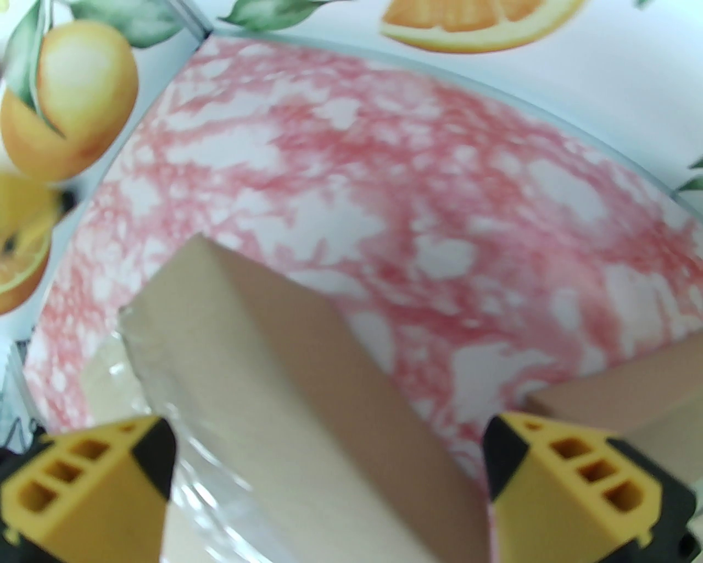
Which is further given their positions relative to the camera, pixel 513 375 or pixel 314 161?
pixel 314 161

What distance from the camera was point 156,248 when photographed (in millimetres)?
401

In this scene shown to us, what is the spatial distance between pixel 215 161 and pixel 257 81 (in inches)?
4.91

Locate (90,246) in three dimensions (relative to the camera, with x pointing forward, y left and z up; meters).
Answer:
(0.457, 0.356, 0.026)

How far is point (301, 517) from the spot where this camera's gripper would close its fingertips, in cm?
5.7

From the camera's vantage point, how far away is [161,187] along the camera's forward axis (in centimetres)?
42.8

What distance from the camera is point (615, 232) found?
0.240 meters

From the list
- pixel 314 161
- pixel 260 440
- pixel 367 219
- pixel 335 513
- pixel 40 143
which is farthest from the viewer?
pixel 40 143

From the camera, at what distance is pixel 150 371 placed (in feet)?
0.515

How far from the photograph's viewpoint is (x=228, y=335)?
0.153 m

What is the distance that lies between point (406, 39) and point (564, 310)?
1.057 feet

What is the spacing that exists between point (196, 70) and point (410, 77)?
34.1 cm

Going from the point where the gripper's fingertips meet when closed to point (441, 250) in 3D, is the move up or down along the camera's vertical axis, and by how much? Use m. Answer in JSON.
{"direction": "up", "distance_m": 0.060}

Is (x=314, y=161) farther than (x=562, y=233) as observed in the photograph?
Yes

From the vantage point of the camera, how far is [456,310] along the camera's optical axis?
0.903ft

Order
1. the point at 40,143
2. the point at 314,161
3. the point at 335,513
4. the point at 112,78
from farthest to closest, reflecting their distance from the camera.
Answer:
1. the point at 112,78
2. the point at 40,143
3. the point at 314,161
4. the point at 335,513

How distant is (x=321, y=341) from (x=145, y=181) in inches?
14.81

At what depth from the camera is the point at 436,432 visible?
0.831ft

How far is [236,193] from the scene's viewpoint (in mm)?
379

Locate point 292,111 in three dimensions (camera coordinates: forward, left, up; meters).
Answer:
(0.387, 0.042, 0.173)

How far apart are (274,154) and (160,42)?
0.396 m

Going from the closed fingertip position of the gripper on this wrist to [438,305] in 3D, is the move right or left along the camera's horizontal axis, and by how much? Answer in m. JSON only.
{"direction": "right", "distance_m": 0.084}

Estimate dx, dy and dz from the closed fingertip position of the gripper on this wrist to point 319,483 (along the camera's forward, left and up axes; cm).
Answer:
(2.8, 0.6, -3.3)

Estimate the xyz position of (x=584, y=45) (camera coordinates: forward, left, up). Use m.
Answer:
(0.196, -0.211, 0.180)

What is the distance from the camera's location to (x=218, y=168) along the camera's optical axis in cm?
39.9

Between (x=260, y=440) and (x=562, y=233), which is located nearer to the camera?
(x=260, y=440)

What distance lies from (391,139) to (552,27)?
19.7cm
